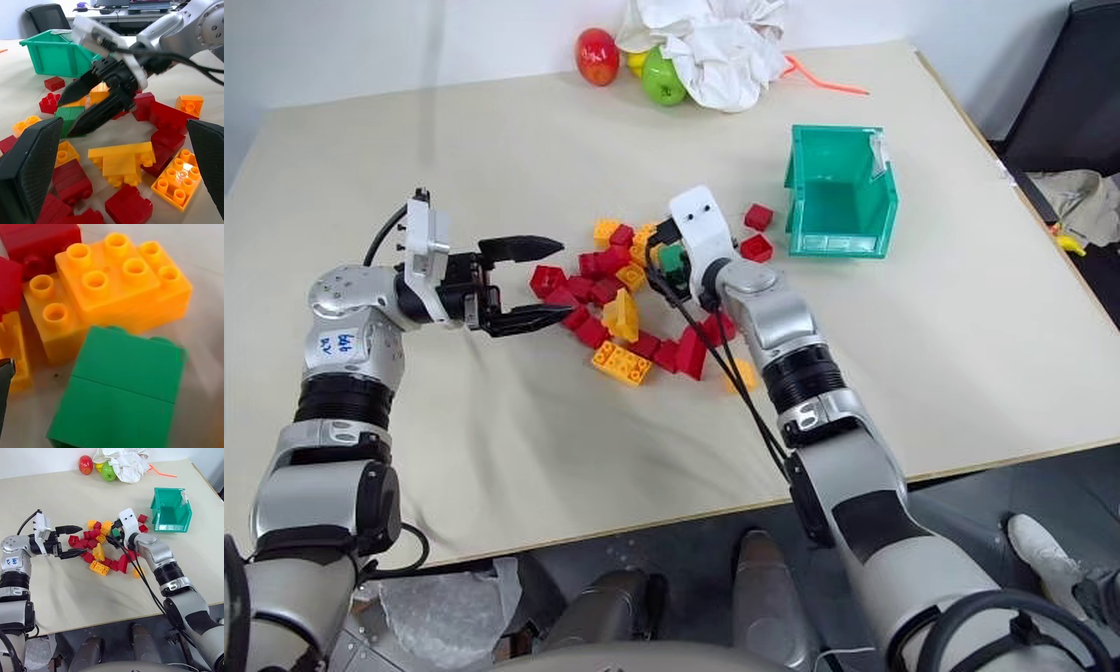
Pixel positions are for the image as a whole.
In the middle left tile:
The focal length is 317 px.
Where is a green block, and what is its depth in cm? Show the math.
Location: (118, 406)
Edges: (55, 416), (165, 447)
Size in the image = √((165 − 55)² + (447 − 416)²) = 114 px
True size ≈ 3.4 cm
Distance from the camera = focal length × true size / size in the image = 317 × 3.4 / 114 = 9.5 cm
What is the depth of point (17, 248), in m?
0.139
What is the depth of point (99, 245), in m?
0.138
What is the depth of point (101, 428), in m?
0.093
